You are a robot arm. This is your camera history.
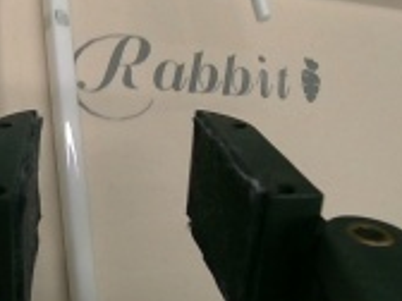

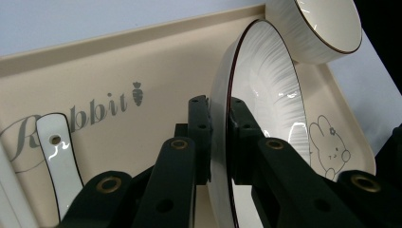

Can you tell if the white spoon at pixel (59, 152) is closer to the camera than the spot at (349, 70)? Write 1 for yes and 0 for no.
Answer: 1
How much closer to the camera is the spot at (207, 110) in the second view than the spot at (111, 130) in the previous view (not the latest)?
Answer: 5.5 cm.
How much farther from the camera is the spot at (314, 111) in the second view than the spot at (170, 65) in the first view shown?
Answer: 8.9 cm.
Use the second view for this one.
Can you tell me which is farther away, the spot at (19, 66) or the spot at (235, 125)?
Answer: The spot at (19, 66).
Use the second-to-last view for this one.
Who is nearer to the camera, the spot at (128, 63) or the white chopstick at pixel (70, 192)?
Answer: The white chopstick at pixel (70, 192).
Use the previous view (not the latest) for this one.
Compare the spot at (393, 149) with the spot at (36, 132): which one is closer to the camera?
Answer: The spot at (36, 132).
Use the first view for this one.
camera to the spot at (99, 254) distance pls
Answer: About 13.9 cm.
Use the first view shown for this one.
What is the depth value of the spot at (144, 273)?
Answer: About 14.4 cm.
